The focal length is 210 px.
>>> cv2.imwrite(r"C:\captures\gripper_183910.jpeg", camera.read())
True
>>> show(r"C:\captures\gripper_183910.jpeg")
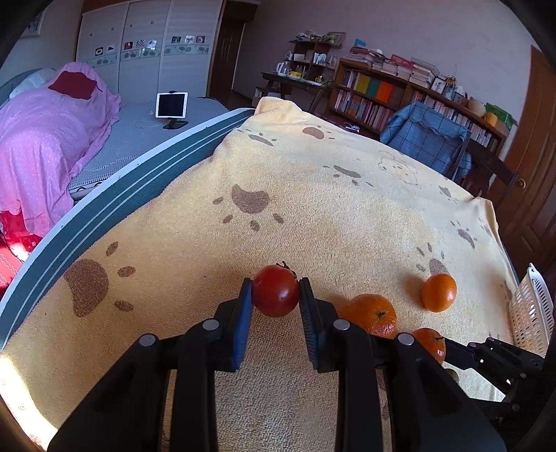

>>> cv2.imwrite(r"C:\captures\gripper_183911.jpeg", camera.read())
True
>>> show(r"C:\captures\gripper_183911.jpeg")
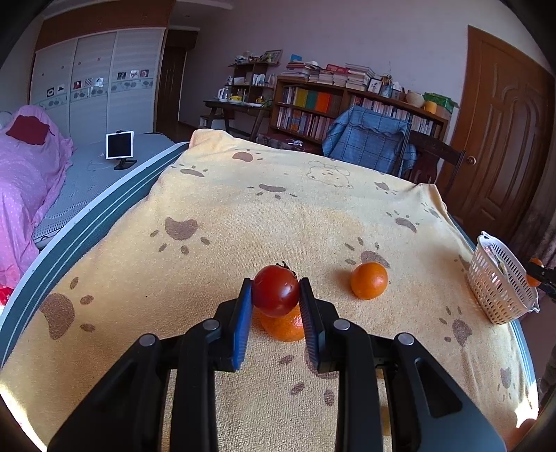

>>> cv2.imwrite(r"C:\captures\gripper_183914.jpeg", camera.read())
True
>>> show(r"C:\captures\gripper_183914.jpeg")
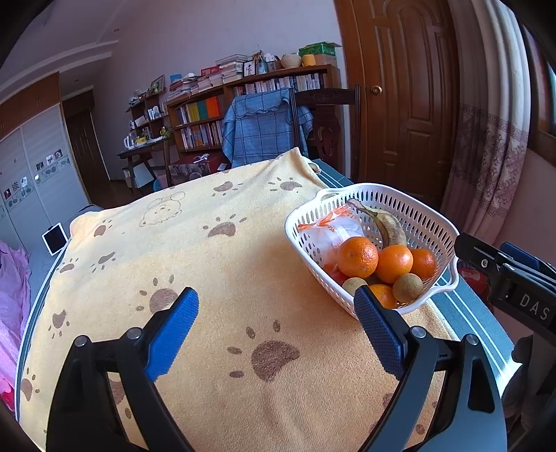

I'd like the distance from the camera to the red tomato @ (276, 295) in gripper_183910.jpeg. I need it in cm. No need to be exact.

11 centimeters.

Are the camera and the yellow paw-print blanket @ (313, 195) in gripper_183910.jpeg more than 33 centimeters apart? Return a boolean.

False

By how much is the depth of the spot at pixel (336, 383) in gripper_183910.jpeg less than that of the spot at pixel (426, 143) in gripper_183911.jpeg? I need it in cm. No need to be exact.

86 centimeters.

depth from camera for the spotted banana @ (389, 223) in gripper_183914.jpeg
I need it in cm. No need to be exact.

24 centimeters.

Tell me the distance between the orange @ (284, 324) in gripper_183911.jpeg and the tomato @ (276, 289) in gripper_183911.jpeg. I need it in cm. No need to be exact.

4 centimeters.

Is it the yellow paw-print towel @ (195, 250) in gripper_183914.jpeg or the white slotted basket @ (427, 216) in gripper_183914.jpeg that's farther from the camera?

The yellow paw-print towel.

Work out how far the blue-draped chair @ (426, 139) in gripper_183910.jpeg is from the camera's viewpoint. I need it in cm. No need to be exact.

102 centimeters.

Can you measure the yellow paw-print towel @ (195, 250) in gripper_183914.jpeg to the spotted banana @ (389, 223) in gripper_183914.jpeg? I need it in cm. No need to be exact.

27 centimeters.

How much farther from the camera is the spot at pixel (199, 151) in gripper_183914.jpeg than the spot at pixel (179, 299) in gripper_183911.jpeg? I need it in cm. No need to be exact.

172 centimeters.

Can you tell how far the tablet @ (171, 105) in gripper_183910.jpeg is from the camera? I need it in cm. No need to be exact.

106 centimeters.

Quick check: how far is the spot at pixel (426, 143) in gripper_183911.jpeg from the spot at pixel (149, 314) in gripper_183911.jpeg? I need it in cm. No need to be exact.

142 centimeters.

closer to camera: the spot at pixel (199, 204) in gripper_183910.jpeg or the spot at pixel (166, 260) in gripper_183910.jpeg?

The spot at pixel (166, 260) in gripper_183910.jpeg.

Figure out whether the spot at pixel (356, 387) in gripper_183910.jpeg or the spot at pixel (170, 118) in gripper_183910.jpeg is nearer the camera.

The spot at pixel (356, 387) in gripper_183910.jpeg.

